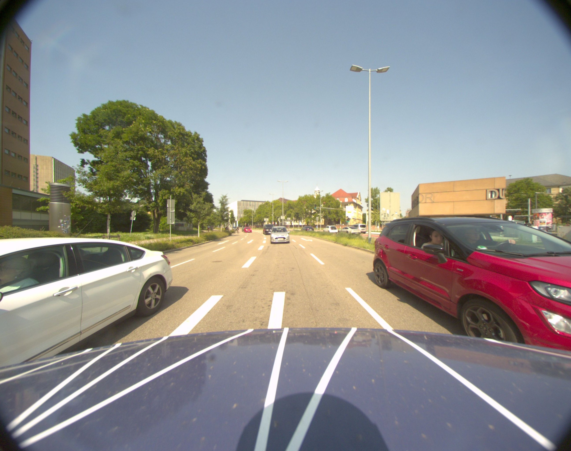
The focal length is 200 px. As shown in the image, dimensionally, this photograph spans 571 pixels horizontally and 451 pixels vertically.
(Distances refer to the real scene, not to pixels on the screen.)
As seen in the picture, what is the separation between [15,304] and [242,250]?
12.2m

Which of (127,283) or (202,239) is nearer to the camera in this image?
(127,283)

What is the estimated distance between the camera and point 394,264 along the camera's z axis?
400 centimetres

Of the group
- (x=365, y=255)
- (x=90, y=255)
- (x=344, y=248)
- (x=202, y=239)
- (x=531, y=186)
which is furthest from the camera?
(x=531, y=186)

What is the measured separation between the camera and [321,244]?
1746cm

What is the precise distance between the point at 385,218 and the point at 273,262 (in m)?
6.82

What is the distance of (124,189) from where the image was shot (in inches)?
401

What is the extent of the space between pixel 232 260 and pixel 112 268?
22.5 ft

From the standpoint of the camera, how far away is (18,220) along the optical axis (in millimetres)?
18834

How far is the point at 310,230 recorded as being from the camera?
34.5 metres

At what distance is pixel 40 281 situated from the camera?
2.18 meters

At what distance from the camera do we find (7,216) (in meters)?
17.4

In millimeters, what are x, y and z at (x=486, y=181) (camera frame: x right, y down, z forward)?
(26128, -6079, 26255)

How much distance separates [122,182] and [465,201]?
120 ft

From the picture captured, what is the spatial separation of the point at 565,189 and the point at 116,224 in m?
134

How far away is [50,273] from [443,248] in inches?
244

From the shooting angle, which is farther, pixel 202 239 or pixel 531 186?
pixel 531 186

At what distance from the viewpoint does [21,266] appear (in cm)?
210

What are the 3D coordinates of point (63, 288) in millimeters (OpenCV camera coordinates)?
(-2566, 695, 2305)

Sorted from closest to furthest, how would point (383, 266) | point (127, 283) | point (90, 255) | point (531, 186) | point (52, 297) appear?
point (52, 297) < point (90, 255) < point (127, 283) < point (383, 266) < point (531, 186)

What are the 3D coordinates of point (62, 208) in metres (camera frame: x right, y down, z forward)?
(-14.59, -1.22, 13.02)

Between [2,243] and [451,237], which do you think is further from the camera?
[2,243]

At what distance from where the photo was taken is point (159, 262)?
4141 millimetres
